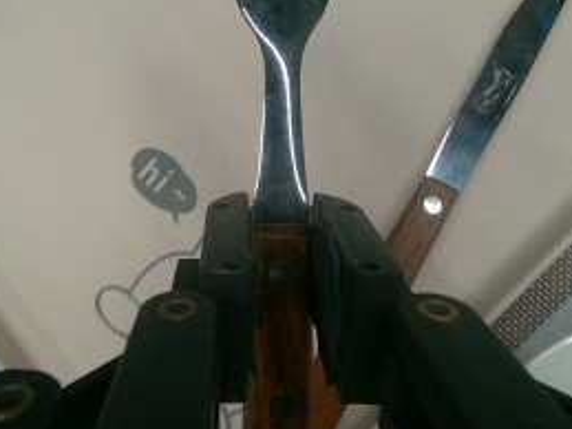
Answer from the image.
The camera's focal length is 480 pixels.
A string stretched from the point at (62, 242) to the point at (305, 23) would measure 12.7 centimeters.
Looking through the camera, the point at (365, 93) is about 18.8 centimeters away.
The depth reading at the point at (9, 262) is 17.4 centimeters.
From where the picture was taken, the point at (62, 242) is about 17.6 centimeters away.
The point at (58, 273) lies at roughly 17.3 centimeters from the camera.
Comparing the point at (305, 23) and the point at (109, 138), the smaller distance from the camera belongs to the point at (305, 23).
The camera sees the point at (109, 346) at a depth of 16.6 centimeters.
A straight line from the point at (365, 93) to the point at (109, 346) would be 13.4 centimeters long.
